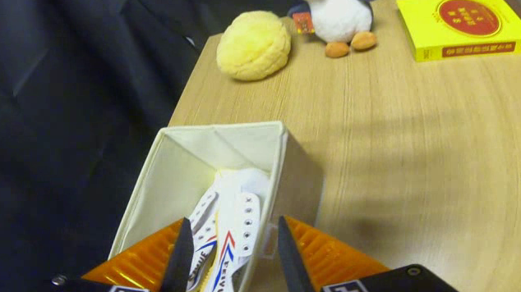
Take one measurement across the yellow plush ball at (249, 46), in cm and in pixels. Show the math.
True size ≈ 15.0 cm
Endpoints: (217, 46), (290, 46)
Size in pixels = 290 - 217 = 73 px
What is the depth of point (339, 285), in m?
0.069
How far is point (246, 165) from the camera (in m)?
0.384
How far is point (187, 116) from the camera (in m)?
0.663
